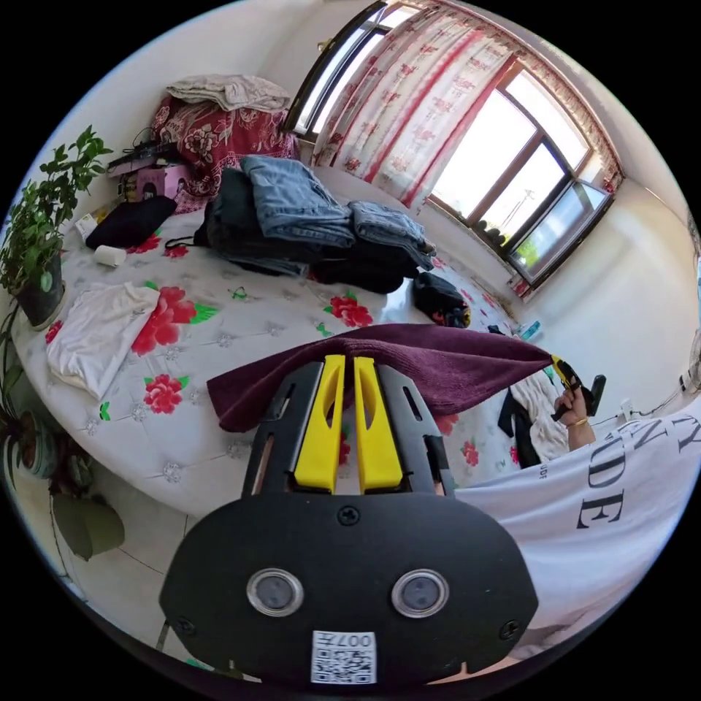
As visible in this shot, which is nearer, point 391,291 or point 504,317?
point 391,291

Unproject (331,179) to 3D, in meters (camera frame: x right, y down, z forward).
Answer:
(-0.179, -1.409, 1.274)

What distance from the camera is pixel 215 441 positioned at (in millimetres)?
312

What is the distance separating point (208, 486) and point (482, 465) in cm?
75.9

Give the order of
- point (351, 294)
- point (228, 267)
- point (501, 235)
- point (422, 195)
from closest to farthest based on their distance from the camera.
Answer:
point (228, 267) < point (351, 294) < point (422, 195) < point (501, 235)

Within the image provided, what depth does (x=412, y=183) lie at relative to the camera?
122.7 cm

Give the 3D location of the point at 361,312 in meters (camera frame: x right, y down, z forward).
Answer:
(0.023, -0.157, 0.714)

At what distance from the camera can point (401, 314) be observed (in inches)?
32.61

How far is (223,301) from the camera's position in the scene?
48.7cm

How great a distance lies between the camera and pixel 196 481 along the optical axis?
255 mm

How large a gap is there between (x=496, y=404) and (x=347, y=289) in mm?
842

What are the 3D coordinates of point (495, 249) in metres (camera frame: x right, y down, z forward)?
(1.635, -1.244, 1.865)

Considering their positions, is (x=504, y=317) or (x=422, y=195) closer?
(x=422, y=195)

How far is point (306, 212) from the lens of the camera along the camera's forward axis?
469 mm

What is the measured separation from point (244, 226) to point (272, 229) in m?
0.080

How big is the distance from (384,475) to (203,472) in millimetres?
382

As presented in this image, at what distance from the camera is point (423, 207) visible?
1.452 meters

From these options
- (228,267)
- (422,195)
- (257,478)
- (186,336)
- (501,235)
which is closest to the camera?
(257,478)

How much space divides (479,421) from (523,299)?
7.130ft

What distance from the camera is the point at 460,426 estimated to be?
0.607 m

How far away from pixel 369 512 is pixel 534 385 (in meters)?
1.426

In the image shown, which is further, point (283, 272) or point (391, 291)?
point (391, 291)

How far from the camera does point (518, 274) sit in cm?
183.7
